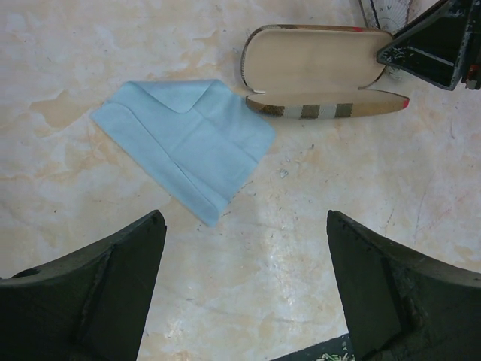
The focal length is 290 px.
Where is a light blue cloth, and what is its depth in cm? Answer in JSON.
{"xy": [192, 133], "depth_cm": 26.6}
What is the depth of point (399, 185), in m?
0.325
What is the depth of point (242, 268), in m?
0.263
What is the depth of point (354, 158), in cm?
31.2
